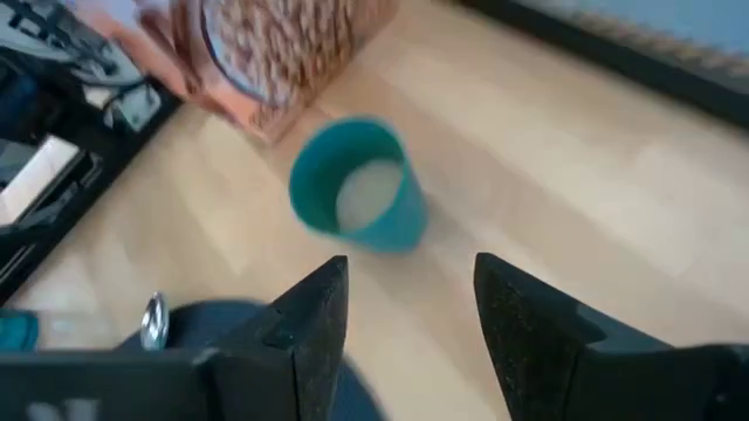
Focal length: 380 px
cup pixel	(357, 187)
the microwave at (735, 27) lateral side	no microwave visible
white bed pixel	not in frame
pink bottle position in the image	not in frame
